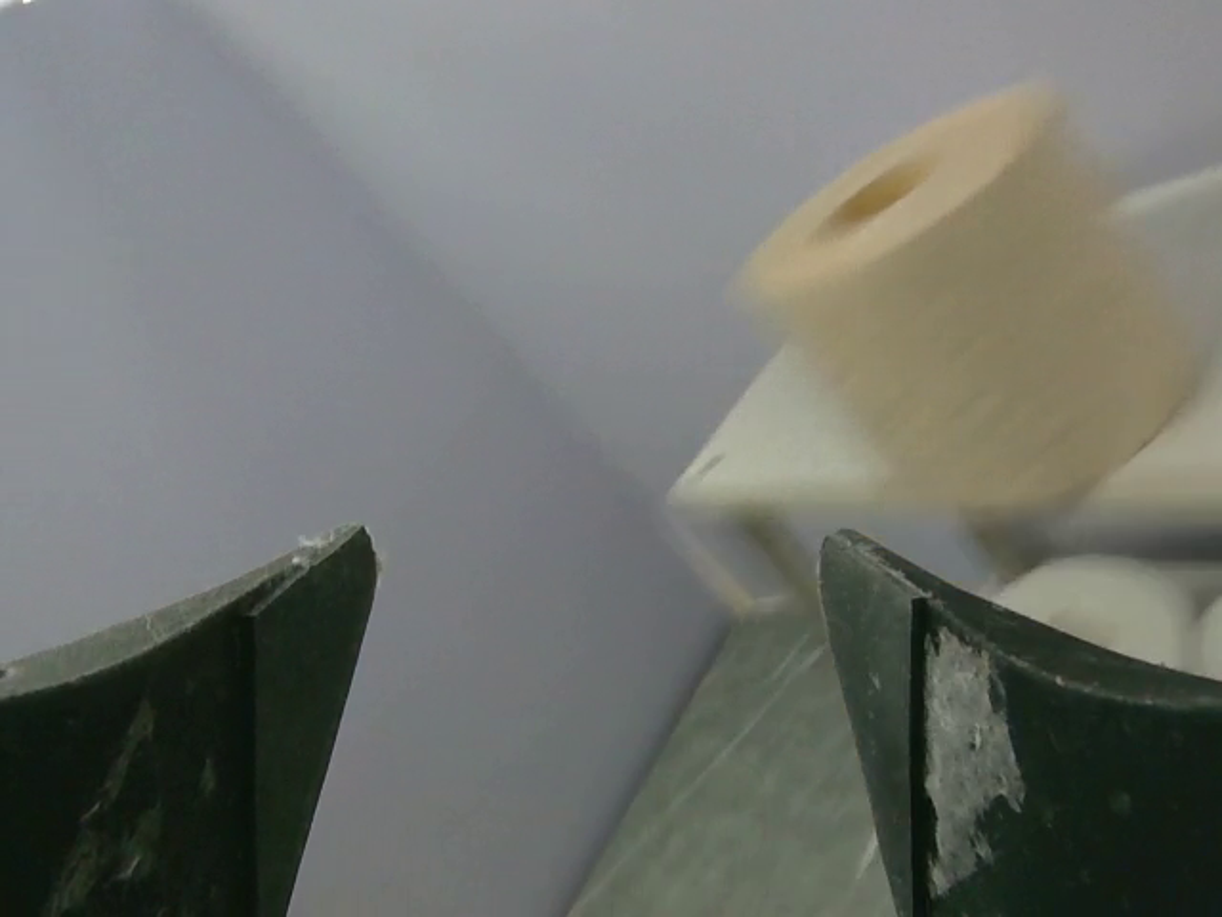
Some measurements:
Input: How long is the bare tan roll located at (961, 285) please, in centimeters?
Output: 14.8 centimeters.
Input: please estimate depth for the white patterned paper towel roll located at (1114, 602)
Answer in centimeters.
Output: 39.9 centimeters.
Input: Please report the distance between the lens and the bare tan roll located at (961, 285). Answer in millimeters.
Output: 232 millimeters.
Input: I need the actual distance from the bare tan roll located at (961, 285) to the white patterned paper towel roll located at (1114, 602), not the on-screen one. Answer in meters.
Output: 0.265 meters.
